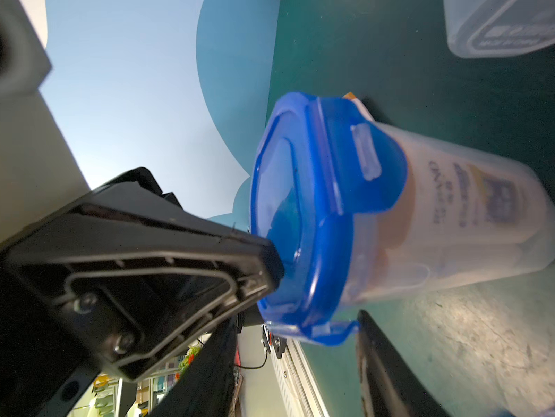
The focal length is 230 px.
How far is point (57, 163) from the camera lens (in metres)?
0.103

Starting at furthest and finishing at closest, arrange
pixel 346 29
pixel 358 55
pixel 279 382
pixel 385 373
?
1. pixel 279 382
2. pixel 346 29
3. pixel 358 55
4. pixel 385 373

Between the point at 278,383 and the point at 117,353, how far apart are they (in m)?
0.466

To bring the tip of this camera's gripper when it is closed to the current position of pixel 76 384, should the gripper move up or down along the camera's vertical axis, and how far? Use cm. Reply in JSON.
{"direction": "down", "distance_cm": 1.9}

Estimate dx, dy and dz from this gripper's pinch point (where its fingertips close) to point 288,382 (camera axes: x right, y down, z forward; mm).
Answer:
(15, 240, 332)

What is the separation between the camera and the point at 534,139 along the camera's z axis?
4.79 inches

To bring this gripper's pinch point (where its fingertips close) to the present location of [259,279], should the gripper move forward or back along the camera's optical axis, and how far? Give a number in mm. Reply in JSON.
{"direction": "back", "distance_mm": 21}

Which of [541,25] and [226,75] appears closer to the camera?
[541,25]

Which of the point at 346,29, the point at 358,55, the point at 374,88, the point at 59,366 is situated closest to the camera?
the point at 59,366

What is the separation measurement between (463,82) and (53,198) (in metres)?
0.249

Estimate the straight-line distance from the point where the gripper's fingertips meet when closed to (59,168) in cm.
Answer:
11.6

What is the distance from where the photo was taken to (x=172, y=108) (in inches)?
25.15

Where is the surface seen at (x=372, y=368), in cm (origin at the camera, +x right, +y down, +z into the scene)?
(3.2, 5.0, 8.0)

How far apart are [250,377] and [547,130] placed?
0.773 metres

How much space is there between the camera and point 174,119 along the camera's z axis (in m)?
0.648

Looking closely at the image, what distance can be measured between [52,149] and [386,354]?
144mm

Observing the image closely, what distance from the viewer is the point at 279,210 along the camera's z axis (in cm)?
9.2

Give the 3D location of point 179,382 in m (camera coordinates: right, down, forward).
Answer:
(-0.026, 0.043, 0.067)

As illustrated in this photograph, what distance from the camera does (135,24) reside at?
56.0 centimetres

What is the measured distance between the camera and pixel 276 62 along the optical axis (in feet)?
1.932

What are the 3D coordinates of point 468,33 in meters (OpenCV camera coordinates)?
(0.095, -0.081, 0.105)

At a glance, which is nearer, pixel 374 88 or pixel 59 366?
pixel 59 366

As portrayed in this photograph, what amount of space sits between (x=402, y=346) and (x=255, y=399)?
0.578m

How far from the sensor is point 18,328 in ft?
0.284

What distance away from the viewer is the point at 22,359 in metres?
0.087

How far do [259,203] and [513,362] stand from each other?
17.0 cm

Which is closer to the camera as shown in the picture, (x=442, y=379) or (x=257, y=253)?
(x=257, y=253)
